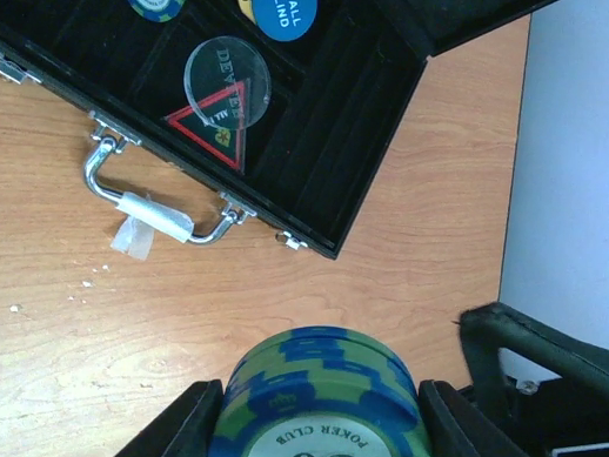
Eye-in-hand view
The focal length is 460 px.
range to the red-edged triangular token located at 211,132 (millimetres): 326
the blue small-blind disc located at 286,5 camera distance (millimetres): 330
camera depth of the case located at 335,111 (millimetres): 377
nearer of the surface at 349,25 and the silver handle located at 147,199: silver handle located at 147,199
